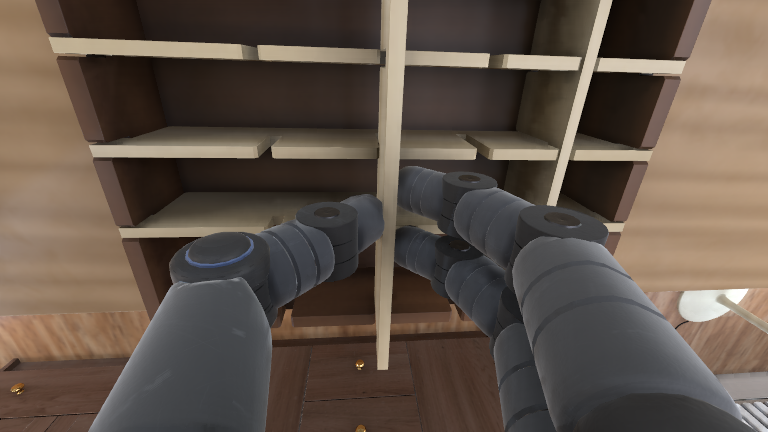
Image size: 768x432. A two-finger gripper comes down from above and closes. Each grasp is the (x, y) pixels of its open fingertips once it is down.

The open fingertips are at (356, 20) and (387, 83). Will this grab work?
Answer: Yes

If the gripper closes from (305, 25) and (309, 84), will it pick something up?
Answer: Yes

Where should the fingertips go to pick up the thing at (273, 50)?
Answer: [[323, 27], [325, 85]]

